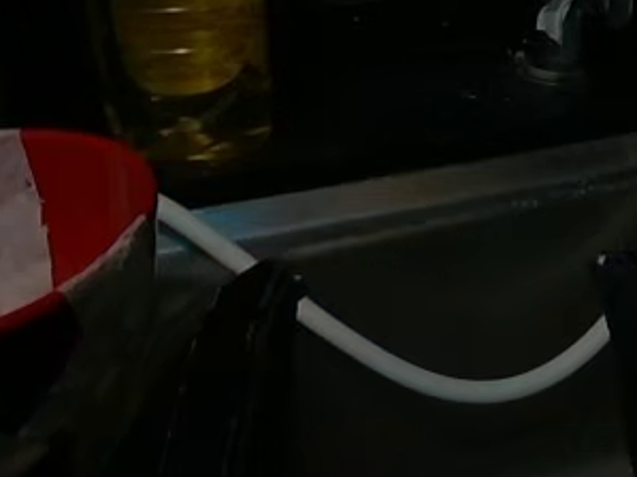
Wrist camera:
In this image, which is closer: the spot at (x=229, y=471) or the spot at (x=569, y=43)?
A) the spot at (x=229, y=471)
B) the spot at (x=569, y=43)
A
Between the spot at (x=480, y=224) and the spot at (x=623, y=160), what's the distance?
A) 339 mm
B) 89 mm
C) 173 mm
B
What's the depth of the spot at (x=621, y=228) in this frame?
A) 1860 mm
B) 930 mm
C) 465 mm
C
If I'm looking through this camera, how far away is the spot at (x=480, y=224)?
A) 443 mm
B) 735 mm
A
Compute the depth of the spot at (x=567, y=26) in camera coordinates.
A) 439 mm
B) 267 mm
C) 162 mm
A
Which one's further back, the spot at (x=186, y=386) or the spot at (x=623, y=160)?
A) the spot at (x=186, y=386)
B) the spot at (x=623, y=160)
B
